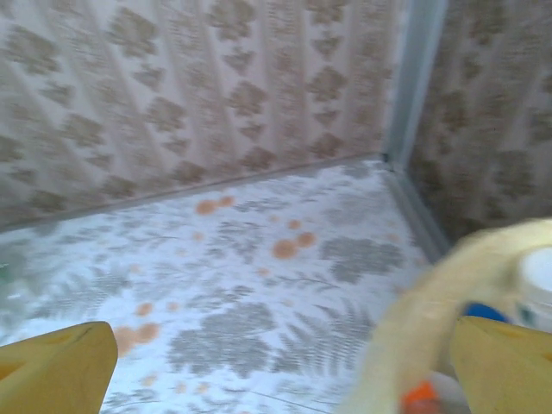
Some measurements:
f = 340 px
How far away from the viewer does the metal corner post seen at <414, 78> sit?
Around 57.3 centimetres.
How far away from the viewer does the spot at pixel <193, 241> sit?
Around 59.1 centimetres.
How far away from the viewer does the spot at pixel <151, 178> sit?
Around 66.7 centimetres.
